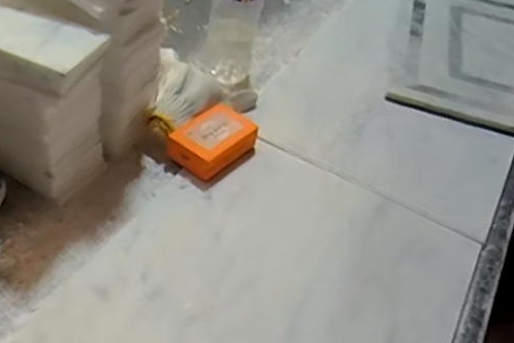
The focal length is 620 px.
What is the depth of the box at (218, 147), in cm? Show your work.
Endpoints: (178, 165), (247, 116)
True size ~ 9.6 cm
Size in the image = sqrt((247 - 178)**2 + (165 - 116)**2) = 85 px
Distance from the camera = focal length * true size / size in the image = 620 * 9.6 / 85 = 70.0 cm
